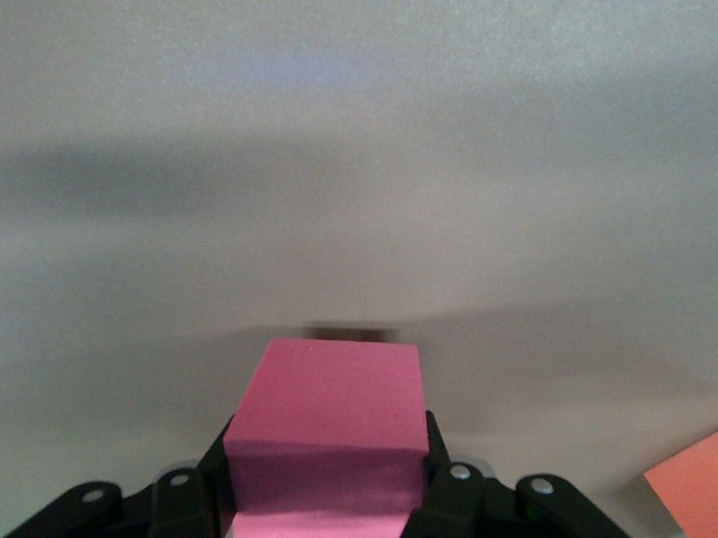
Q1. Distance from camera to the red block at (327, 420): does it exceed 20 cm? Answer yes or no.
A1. no

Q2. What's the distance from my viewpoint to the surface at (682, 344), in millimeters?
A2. 195

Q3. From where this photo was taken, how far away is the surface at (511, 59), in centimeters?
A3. 15.1

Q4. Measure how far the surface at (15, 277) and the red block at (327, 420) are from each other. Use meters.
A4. 0.162

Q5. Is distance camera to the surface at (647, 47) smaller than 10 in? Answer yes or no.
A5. yes

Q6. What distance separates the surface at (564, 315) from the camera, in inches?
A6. 7.5

